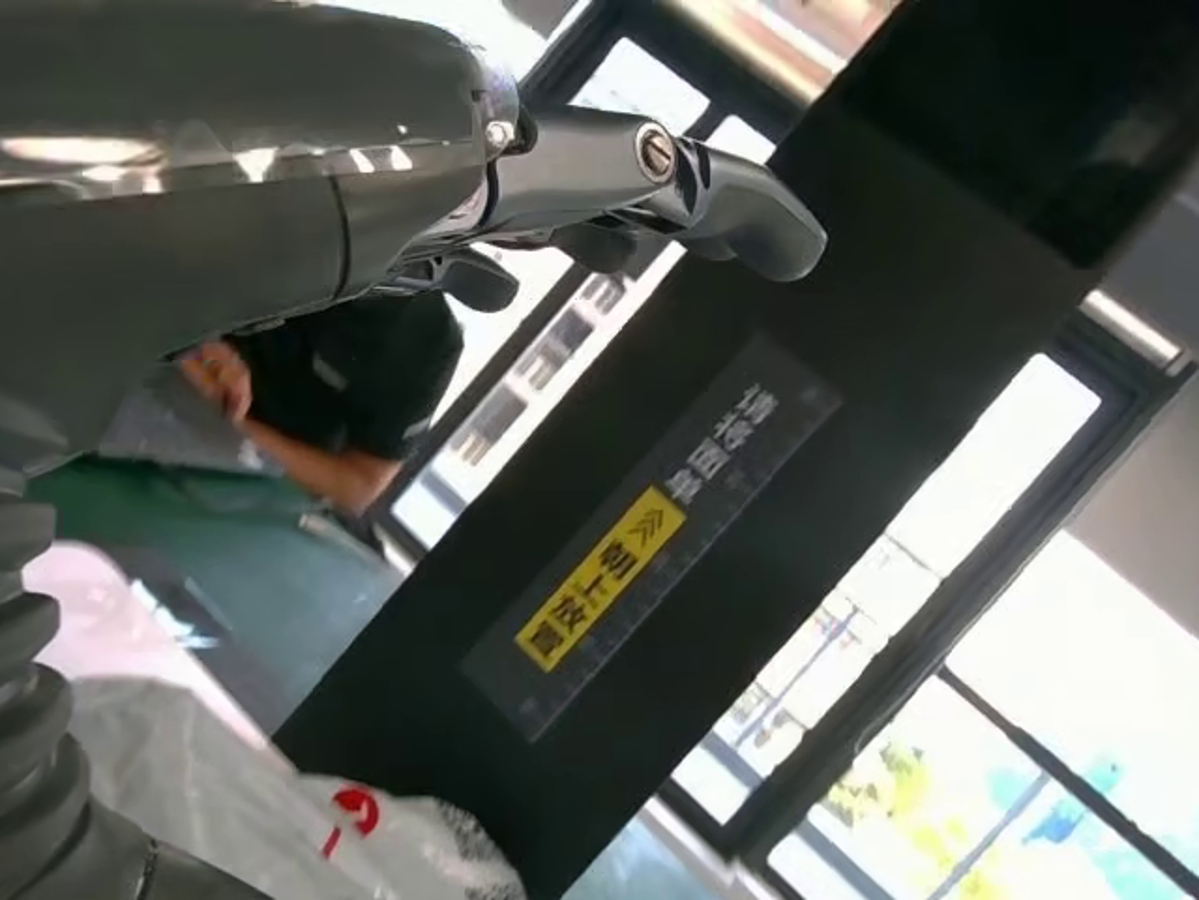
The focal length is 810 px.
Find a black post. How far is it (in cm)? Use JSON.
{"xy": [695, 546], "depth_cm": 34.2}
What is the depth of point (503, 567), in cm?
35.1
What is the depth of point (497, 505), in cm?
35.7
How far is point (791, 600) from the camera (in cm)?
33.3
